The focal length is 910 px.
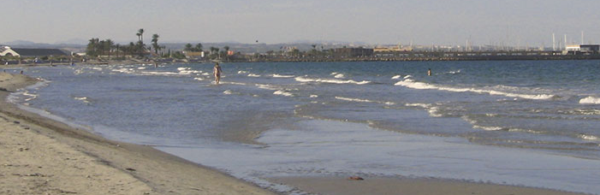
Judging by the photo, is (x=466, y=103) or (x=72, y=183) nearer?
(x=72, y=183)

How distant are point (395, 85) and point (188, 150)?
125 ft

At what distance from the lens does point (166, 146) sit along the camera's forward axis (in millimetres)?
16876

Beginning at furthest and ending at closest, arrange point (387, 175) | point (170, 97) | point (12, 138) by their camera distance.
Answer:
point (170, 97) > point (12, 138) > point (387, 175)

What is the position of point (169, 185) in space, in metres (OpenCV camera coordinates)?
(-1.39, 0.94, 9.93)

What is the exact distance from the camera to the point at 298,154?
49.9ft

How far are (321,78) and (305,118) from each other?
176 feet

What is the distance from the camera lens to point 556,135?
58.7 feet

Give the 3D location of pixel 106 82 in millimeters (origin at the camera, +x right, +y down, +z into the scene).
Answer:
(-12659, -981, 61918)

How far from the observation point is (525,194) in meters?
10.1

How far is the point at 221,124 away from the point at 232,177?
412 inches

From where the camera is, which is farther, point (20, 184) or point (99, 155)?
point (99, 155)

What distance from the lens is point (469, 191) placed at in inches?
413

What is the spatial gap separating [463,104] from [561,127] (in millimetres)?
10279

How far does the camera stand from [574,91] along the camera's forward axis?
40.1 m

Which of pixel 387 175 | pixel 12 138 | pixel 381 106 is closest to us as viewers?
pixel 387 175

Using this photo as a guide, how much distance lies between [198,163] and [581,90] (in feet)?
105

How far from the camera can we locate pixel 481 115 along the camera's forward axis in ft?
78.6

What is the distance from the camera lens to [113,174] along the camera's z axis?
34.2ft

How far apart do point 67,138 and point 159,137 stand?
10.7 ft

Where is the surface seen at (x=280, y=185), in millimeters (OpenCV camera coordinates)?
(-237, 1095, 11436)

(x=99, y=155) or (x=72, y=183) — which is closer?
(x=72, y=183)

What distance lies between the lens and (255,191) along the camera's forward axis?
10.4 m
